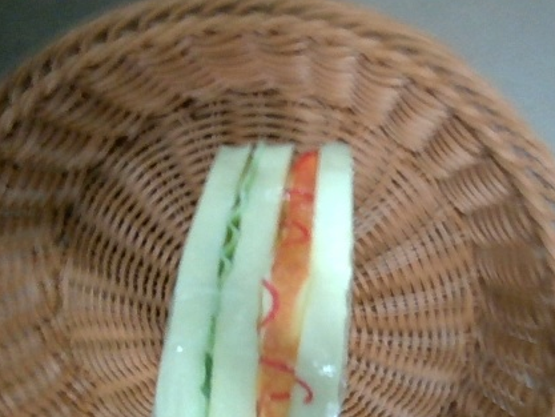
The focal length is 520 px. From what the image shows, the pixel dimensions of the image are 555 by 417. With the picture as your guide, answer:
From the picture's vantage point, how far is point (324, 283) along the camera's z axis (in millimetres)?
135

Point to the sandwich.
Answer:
(264,316)

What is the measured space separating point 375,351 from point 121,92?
0.17 meters

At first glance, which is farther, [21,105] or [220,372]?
[21,105]

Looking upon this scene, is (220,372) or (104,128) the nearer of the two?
(220,372)

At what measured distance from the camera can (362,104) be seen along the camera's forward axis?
0.23m

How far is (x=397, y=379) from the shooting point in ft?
0.86

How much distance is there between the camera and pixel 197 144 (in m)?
0.26

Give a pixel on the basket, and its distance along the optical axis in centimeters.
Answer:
(459, 263), 24.8 centimeters

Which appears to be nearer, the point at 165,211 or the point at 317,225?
the point at 317,225

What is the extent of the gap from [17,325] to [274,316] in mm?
181

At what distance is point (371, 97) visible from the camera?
0.732 feet

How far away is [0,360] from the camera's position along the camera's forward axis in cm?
25.0

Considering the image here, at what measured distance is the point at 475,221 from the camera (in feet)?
0.77

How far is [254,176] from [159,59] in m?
0.09

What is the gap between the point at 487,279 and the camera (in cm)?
24.0

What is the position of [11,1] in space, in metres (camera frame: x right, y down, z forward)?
(-0.129, -0.100, 0.268)

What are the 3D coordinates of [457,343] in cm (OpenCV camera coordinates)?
(9.2, 6.9, 25.5)

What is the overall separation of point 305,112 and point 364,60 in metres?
0.05
